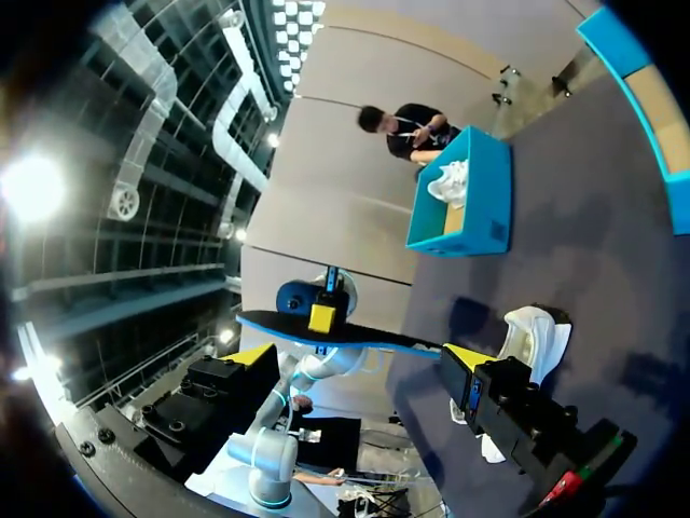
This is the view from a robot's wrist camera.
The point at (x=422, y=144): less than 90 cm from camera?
Nope
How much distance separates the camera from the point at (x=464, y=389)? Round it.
8 cm
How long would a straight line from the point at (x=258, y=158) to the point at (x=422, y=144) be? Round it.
545 cm
